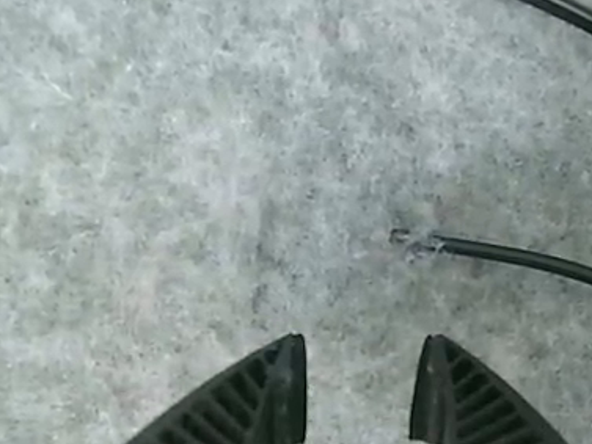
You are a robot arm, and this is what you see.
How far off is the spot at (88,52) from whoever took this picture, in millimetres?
163 mm from the camera.
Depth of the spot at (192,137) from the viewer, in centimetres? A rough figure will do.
Its depth is about 16 cm.
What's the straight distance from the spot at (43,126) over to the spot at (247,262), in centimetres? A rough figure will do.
Roughly 5 cm in a straight line.
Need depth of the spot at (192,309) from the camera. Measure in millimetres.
About 162 mm from the camera.
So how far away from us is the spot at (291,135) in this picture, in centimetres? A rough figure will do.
16 cm from the camera.
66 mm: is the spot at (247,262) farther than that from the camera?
Yes.
